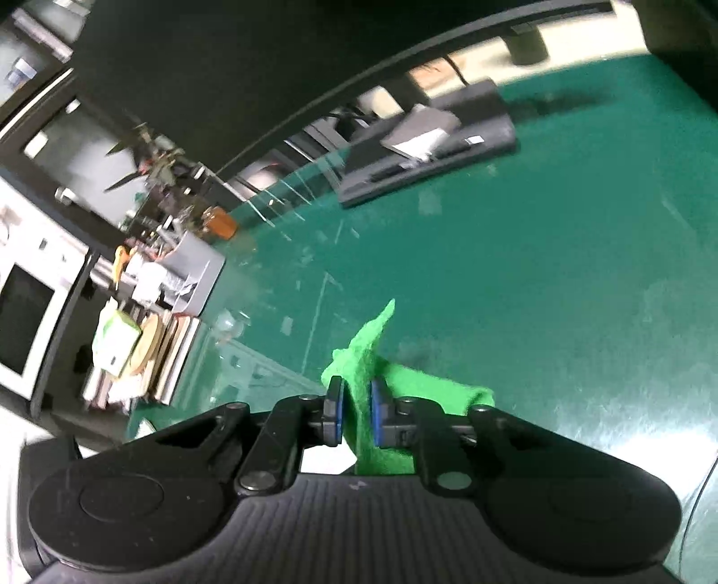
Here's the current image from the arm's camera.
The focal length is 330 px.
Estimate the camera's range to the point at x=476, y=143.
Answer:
0.297 metres
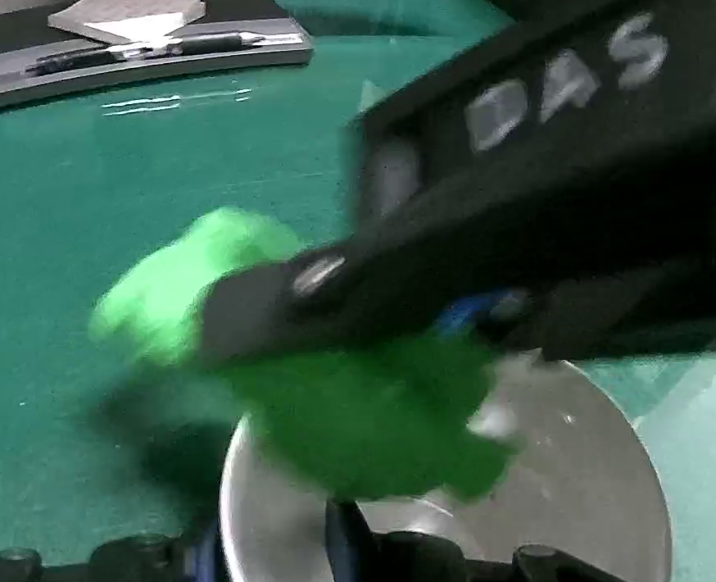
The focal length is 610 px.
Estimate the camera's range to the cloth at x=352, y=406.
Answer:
0.105 metres
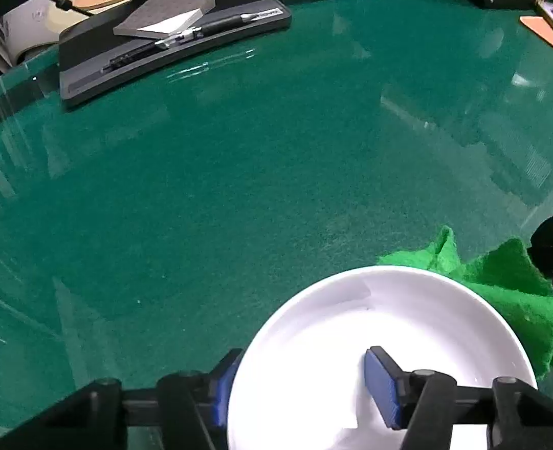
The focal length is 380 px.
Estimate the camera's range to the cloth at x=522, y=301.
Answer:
0.124 metres
